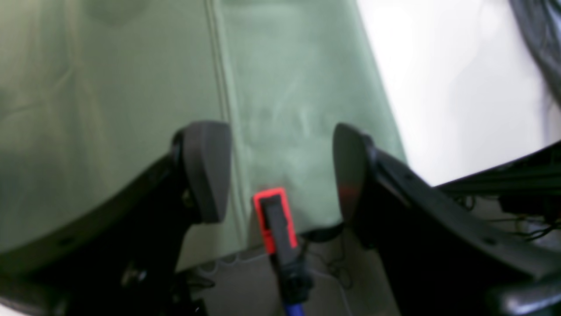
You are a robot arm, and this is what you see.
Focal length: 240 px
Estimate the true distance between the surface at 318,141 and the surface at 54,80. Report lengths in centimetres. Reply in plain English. Roughly 26.4 centimetres.
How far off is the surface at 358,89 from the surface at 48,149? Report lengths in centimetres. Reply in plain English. approx 30.5 centimetres
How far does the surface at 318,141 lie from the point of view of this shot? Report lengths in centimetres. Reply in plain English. Looks like 24.2 centimetres.
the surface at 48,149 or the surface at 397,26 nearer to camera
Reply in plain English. The surface at 48,149 is closer to the camera.
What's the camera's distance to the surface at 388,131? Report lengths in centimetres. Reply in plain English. Depth: 25.1 centimetres.
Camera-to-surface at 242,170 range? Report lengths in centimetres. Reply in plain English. I'd say 22.8 centimetres.
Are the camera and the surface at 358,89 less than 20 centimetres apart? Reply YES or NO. NO
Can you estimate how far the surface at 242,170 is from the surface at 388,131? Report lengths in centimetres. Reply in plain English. approx 15.5 centimetres
